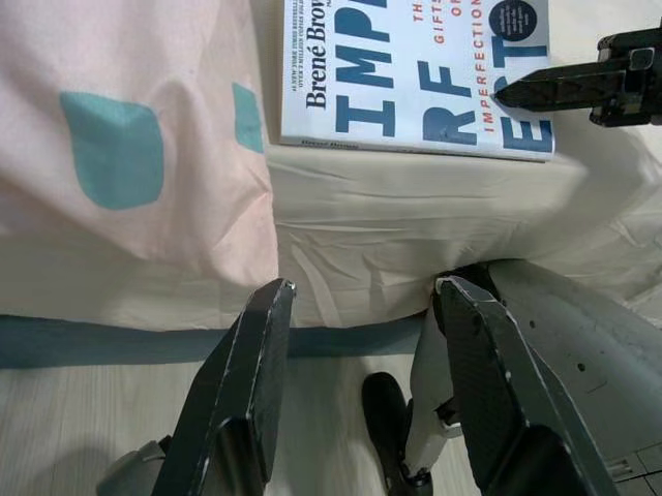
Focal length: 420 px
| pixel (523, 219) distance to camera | 0.342 metres. |
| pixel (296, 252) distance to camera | 0.324 metres. |
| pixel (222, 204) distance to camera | 0.176 metres. |
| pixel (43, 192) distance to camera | 0.161 metres. |
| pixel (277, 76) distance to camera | 0.279 metres. |
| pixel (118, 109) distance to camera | 0.154 metres. |
